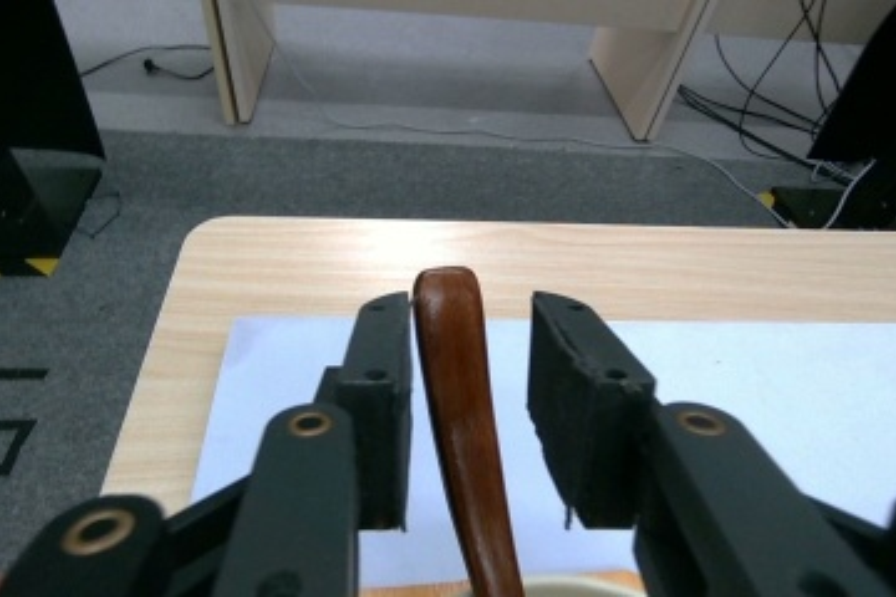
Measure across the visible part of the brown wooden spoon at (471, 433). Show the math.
Physical size: about 1.1 cm
Edge pixels: (436, 438), (493, 430)
Size in the image = sqrt((493 - 436)^2 + (438 - 430)^2) = 58 px
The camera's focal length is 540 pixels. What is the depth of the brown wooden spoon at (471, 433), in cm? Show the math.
Depth = focal length * physical size / size in the image = 540 * 1.1 / 58 = 10.2 cm
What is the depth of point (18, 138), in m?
1.08
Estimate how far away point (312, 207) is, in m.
1.31
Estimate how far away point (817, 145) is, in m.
1.35
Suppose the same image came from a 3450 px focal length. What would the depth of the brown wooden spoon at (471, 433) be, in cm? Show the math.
Depth = focal length * physical size / size in the image = 3450 * 1.1 / 58 = 65.4 cm
